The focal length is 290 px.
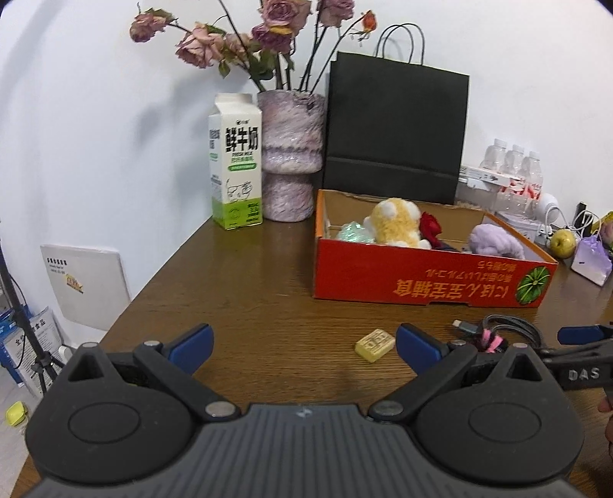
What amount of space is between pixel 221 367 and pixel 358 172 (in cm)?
39.3

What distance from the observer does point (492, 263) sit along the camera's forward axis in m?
0.267

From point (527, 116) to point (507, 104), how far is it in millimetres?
73

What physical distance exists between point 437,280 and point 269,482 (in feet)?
0.937

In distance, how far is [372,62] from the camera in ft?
1.321

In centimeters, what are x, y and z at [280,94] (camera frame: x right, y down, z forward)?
(-3.9, -26.2, 41.3)

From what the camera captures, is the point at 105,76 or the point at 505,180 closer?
the point at 505,180

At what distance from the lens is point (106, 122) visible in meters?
0.542

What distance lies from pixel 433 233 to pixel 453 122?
0.805 ft

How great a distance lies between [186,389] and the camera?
0.066 metres

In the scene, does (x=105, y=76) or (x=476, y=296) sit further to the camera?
(x=105, y=76)

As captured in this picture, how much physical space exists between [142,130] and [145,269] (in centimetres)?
37.7

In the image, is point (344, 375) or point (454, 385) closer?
point (454, 385)

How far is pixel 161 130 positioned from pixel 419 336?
669 mm

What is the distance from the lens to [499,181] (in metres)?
0.442

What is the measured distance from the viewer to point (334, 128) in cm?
45.4

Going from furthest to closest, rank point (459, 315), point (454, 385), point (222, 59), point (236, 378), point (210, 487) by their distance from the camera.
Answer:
point (222, 59) > point (459, 315) > point (236, 378) > point (454, 385) > point (210, 487)

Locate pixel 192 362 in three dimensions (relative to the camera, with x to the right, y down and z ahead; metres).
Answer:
(-0.050, 0.048, 0.114)

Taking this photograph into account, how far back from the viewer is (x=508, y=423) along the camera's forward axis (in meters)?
0.044

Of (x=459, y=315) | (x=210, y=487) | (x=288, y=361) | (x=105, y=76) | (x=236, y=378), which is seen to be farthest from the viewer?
(x=105, y=76)

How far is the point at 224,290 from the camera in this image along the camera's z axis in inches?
12.22

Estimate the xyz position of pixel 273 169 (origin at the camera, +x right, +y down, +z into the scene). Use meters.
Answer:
(-0.053, -0.145, 0.468)

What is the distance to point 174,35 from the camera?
458 mm
